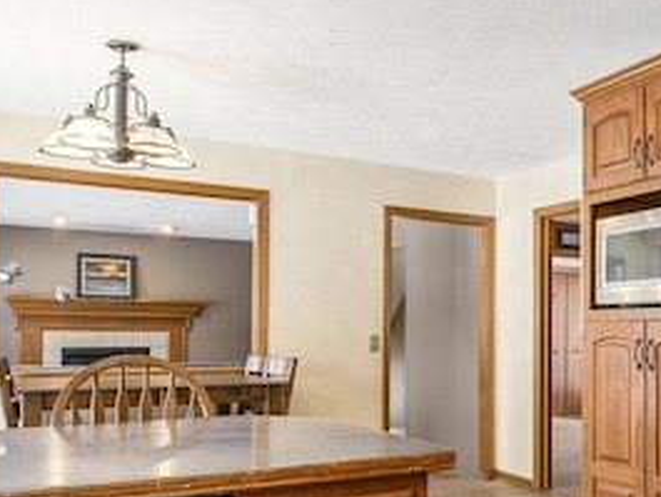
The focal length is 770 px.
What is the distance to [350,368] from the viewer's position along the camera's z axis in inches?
214

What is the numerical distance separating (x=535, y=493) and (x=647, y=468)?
2.83 meters

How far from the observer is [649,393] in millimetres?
2443

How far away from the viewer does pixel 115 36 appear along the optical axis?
11.8 feet

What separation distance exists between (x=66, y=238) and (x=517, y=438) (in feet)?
21.7

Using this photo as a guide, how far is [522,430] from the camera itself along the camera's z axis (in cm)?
542

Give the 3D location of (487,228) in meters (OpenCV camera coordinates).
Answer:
(1.24, -0.16, 5.96)

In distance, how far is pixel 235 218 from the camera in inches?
360

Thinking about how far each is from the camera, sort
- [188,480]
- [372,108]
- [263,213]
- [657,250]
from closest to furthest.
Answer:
[188,480], [657,250], [372,108], [263,213]

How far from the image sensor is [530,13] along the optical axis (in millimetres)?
2955

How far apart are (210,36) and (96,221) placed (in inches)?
254

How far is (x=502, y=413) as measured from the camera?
5.68 meters

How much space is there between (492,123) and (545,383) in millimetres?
1943

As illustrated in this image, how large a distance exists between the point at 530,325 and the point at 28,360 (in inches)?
254

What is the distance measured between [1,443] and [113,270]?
335 inches

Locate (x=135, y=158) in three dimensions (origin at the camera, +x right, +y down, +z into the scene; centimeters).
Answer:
(-79, -36, 363)

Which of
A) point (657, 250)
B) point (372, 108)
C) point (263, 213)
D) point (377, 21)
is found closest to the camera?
point (657, 250)

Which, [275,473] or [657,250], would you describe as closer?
[275,473]

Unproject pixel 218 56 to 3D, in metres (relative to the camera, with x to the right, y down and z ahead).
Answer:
(-0.45, -0.83, 3.73)

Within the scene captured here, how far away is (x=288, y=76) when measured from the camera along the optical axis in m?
3.93

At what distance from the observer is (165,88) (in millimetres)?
4247

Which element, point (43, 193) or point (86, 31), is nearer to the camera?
point (86, 31)

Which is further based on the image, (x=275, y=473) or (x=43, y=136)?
(x=43, y=136)
